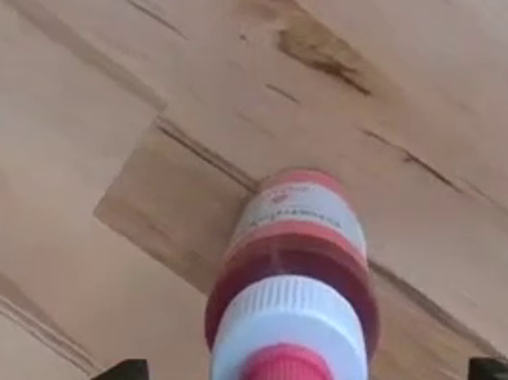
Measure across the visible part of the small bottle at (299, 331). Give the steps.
Real span ≈ 3.3 cm
Endpoints: (208, 341), (379, 323)
Span in the image = √((379 - 208)² + (341 - 323)²) = 172 px
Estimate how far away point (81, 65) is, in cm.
18.1
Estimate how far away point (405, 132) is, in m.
0.179
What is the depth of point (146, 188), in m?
0.192
